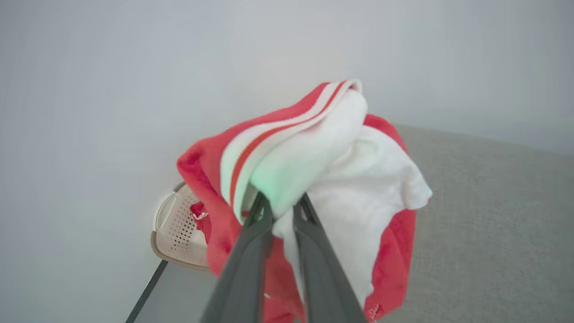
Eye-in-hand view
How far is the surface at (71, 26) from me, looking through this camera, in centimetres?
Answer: 34 centimetres
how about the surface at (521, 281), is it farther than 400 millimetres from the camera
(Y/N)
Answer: N
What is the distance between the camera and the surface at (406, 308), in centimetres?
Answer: 23 centimetres
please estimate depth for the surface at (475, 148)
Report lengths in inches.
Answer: 13 inches
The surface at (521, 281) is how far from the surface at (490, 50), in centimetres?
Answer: 35 centimetres
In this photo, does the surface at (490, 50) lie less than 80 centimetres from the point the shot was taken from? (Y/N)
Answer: Y
